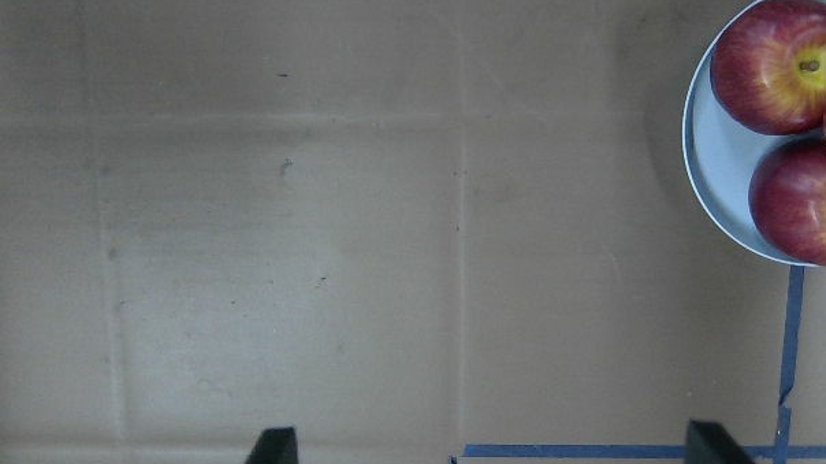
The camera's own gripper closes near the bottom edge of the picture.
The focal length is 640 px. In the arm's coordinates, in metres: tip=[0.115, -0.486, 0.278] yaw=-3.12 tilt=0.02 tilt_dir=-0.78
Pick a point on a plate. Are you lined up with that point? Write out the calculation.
Plate: at (711, 170)
Where the gripper would land: (468, 262)
Offset right in the picture ≈ 0.158 m
Offset up in the picture ≈ 0.059 m
Picture right, in the arm's axes = (cos(yaw), sin(yaw)) = (cos(-3.12), sin(-3.12)) = (-1.000, -0.022)
Picture up, in the arm's axes = (-sin(yaw), cos(yaw)) = (0.022, -1.000)
Move = offset right · picture right + offset up · picture up = 0.158 · (-1.000, -0.022) + 0.059 · (0.022, -1.000) = (-0.157, -0.062) m
New position = tip + move = (0.115, -0.486) + (-0.157, -0.062) = (-0.042, -0.548) m
Length of the move = √((-0.157)² + (-0.062)²) = 0.169 m
Lined up (within 0.02 m)? 0.169 ≥ 0.02, so no
